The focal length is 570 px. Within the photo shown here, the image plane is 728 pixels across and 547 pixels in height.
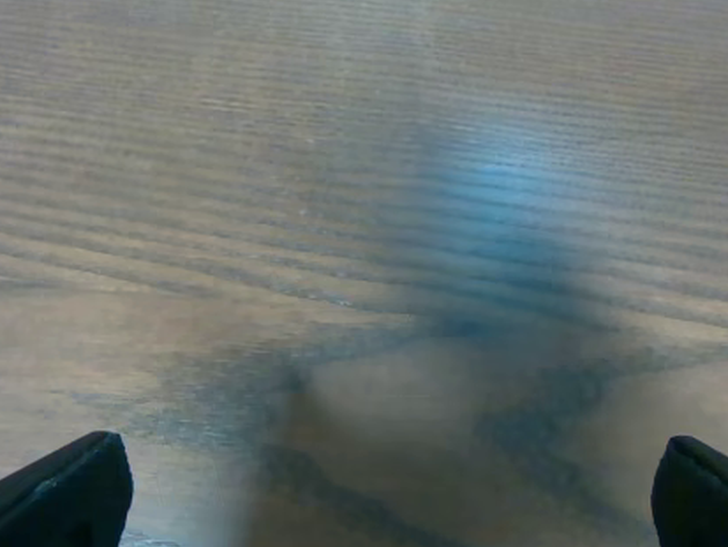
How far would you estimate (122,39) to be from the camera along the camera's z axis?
0.761 ft

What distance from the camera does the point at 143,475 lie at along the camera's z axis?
0.17 m

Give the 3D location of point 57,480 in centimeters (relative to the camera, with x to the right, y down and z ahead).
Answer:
(-4.1, 2.8, 7.8)

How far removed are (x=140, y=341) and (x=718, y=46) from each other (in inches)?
9.99

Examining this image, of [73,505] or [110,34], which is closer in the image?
[73,505]

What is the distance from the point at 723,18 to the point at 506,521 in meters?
0.23

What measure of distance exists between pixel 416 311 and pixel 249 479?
0.07 m

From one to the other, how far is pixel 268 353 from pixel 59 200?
9.4cm

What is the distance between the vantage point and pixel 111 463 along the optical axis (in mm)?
93

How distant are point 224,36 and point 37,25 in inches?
3.04

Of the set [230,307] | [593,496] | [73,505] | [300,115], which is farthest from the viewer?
[300,115]

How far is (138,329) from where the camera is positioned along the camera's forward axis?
0.602 feet

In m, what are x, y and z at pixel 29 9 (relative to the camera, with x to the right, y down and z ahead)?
(-0.140, -0.110, 0.240)

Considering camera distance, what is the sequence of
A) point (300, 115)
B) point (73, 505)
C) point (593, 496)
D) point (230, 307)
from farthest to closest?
point (300, 115), point (230, 307), point (593, 496), point (73, 505)

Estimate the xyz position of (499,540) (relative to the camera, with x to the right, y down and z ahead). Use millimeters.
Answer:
(38, 74, 159)

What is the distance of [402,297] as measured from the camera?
0.615ft

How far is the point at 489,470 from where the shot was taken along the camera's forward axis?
0.17m

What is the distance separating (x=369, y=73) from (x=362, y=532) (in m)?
0.16

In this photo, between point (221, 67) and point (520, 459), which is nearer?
point (520, 459)

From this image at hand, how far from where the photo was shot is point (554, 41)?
0.23 metres

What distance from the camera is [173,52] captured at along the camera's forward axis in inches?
9.04

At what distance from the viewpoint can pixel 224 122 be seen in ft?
0.71

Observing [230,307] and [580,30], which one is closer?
[230,307]
